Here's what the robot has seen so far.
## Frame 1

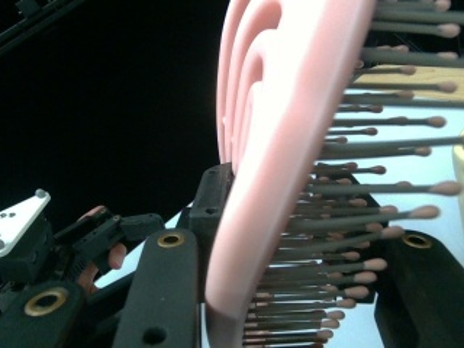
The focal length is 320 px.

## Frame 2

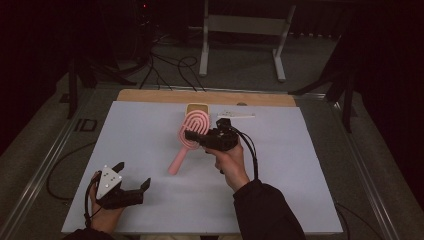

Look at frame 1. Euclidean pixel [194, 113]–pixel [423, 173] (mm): 815
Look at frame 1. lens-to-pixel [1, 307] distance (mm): 230
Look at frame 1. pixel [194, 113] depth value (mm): 1036
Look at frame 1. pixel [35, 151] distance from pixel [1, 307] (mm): 775
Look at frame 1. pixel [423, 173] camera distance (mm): 310
